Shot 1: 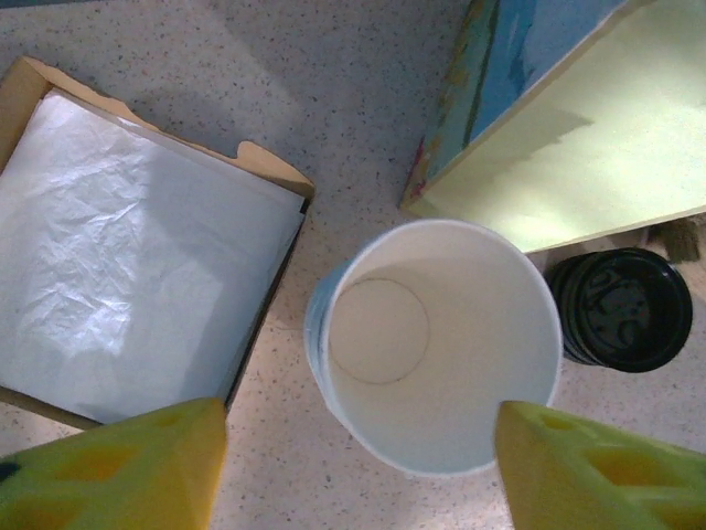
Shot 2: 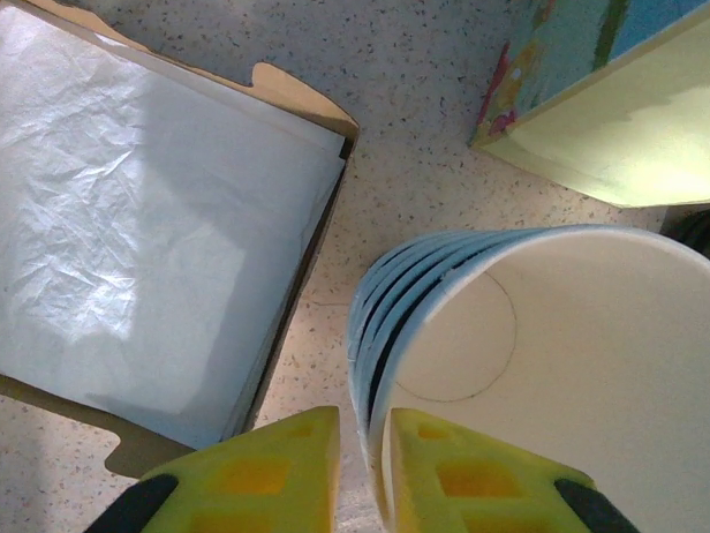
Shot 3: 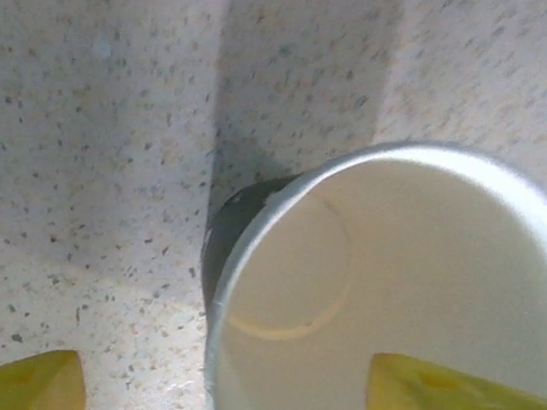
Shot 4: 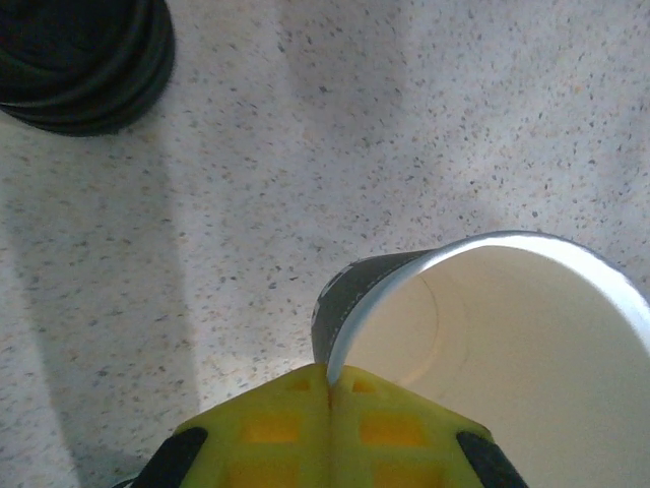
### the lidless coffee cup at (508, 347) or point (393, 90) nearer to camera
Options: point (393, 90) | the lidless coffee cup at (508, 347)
the lidless coffee cup at (508, 347)

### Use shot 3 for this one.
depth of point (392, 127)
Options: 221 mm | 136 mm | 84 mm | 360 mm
221 mm

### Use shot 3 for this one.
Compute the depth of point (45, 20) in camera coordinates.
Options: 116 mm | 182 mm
182 mm

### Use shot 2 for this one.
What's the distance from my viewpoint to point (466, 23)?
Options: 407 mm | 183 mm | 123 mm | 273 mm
273 mm

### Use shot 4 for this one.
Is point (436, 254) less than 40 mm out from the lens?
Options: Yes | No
No

